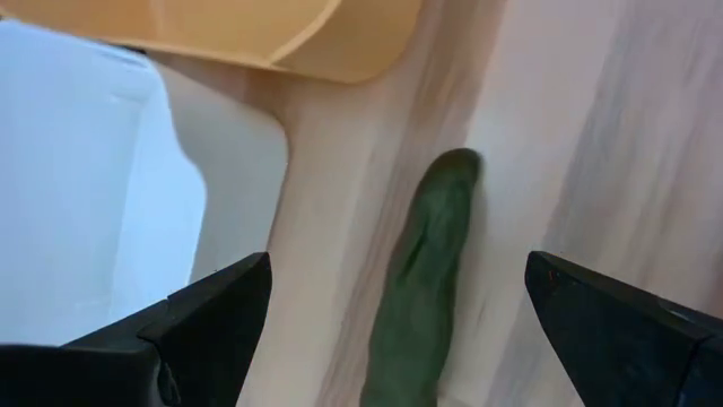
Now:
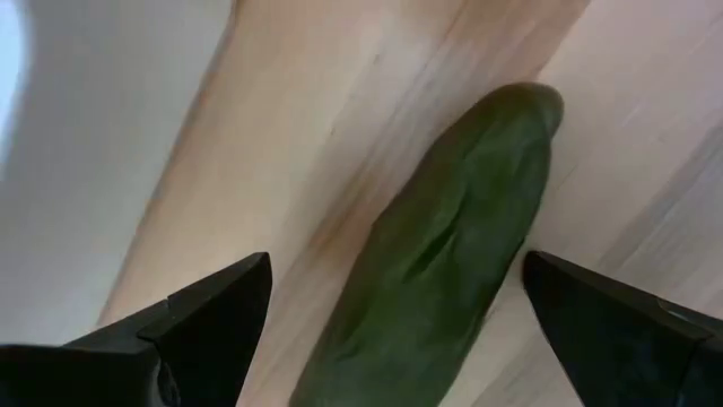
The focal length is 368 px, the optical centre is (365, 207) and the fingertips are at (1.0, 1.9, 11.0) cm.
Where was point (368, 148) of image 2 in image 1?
[378, 214]
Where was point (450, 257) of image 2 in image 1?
[423, 262]
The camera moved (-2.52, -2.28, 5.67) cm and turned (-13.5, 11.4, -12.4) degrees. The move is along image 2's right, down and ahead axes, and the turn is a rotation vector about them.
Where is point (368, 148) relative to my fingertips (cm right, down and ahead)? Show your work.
Match in image 1: (378, 214)
Lens distortion: small
With the camera's turn undone = (378, 214) rotated by (13.5, -11.4, 12.4) degrees = (312, 121)
Parallax in x = 312 - 368 = -56 px
Pixels from centre = 312 - 365 = -53 px
Depth = (focal length × move right - pixels from centre × move ahead) / parallax = (368 × (-2.52) - (-53) × 5.67) / (-56) = (-927.36 - (-300.51)) / (-56) = -626.85 / (-56) = 11.2 cm
Right of the camera = (x - centre x) × depth / focal length = (368 - 365) × 11.2 / 368 = 0.1 cm
Down from the camera = (y - centre y) × depth / focal length = (148 - 207) × 11.2 / 368 = -1.8 cm
Offset = (right, down, depth) - fingertips = (0.1, -1.8, 11.2) - (1.0, 1.9, 11.0) = (-0.9, -3.7, 0.2) cm
Would the fingertips close on that exact spot? no
